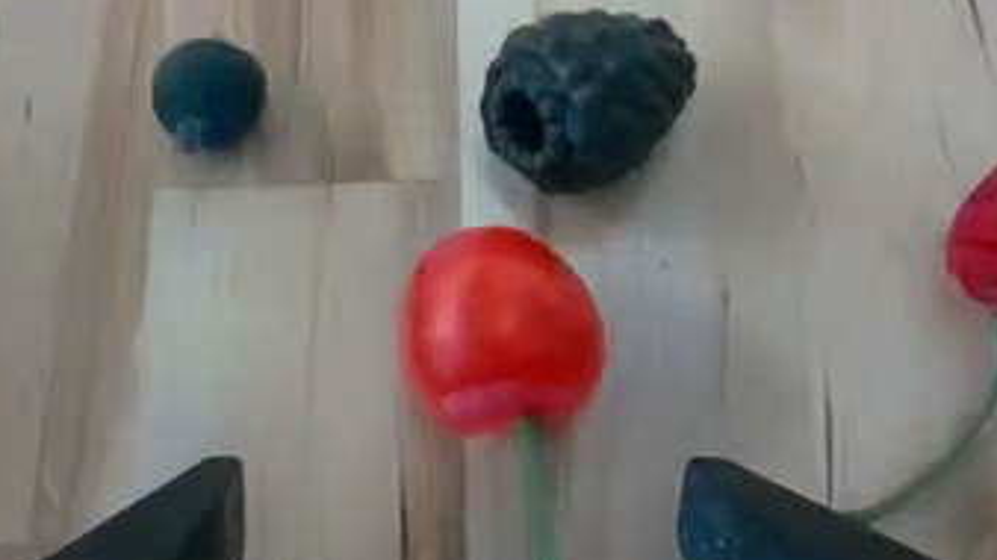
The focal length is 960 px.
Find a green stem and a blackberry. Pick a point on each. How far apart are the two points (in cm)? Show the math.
Green stem: at (538, 493), depth ≈ 12.1 cm
Blackberry: at (597, 69), depth ≈ 11.3 cm
Gap in the image plane ≈ 5.2 cm
Depth gap = 12.1 − 11.3 = 0.8 cm
Total distance = √(gap in the image plane² + depth gap²) = √(5.2² + 0.8²) = 5.3 cm
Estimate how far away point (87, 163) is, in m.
0.139
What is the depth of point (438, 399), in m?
0.118
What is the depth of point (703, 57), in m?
0.134
